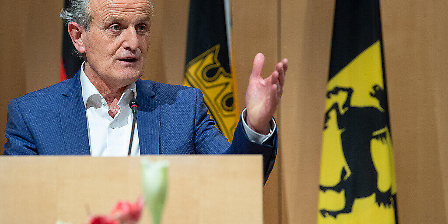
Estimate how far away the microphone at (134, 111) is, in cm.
441.7
